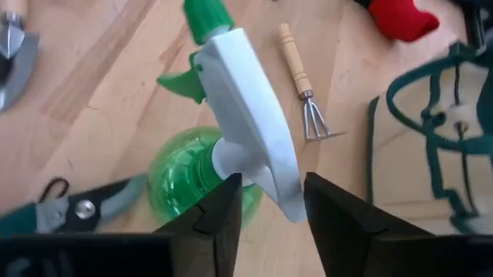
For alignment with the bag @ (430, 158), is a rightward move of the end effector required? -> yes
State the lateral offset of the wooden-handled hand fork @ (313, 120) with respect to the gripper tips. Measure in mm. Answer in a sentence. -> Taken left-right from the claw, the wooden-handled hand fork @ (313, 120) is located 68mm right.
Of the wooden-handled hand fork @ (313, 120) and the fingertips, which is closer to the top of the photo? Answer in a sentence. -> The wooden-handled hand fork @ (313, 120) is nearer the top of the photo than the fingertips.
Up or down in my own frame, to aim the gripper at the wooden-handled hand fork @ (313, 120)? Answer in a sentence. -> In gripper coordinates, pointing straight at the wooden-handled hand fork @ (313, 120) requires the gripper to move down.
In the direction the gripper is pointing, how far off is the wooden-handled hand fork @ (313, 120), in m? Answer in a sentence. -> The gripper's remaining advance to be level with the wooden-handled hand fork @ (313, 120) is 0.192m.
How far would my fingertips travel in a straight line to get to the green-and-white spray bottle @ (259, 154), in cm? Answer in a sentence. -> The gap between the jaw tips and the green-and-white spray bottle @ (259, 154) is about 1.5cm.
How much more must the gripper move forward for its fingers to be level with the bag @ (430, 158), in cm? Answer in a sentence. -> Measured along the approach axis, the fingertips are short of the bag @ (430, 158) by 9.6cm.
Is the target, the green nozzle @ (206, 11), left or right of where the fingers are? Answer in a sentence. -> To grasp the green nozzle @ (206, 11), the jaws have to slide left.
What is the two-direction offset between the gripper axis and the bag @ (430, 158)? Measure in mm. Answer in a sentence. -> To line the gripper up with the bag @ (430, 158) in its own frame, it should move 145mm right and 33mm down.
